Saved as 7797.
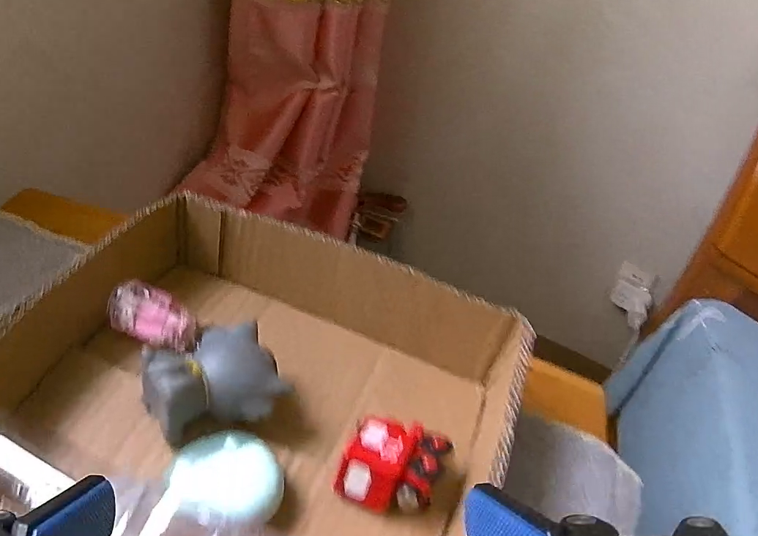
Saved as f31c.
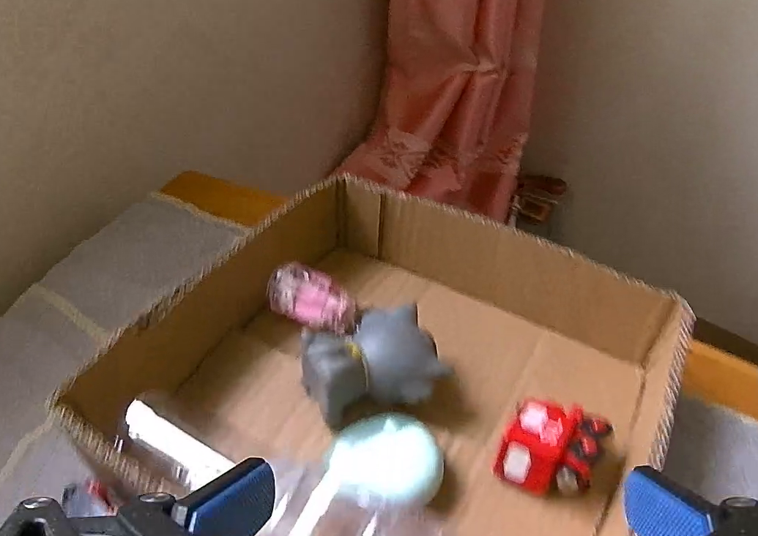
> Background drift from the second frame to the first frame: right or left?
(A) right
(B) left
(B) left
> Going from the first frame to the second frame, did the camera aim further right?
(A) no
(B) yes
(A) no
